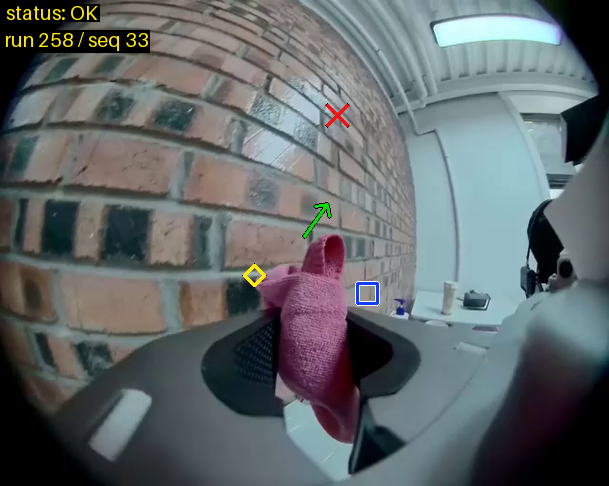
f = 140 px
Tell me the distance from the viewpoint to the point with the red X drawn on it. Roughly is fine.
270mm
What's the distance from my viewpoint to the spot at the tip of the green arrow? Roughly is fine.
240mm
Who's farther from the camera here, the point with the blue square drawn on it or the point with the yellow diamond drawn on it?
the point with the blue square drawn on it
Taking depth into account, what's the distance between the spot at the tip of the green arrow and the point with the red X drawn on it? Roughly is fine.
238mm
